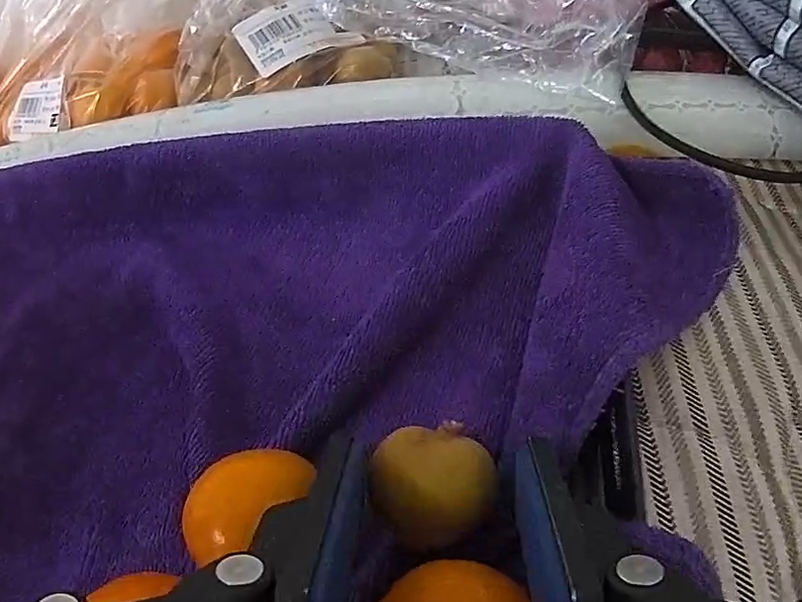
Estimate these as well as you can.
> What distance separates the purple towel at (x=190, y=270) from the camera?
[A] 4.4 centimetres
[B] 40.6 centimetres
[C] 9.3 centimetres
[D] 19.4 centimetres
D
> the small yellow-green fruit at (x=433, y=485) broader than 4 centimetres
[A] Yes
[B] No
B
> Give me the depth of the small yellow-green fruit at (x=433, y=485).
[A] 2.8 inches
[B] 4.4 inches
B
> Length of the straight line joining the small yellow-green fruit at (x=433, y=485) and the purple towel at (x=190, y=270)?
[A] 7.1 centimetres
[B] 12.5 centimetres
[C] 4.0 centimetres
B
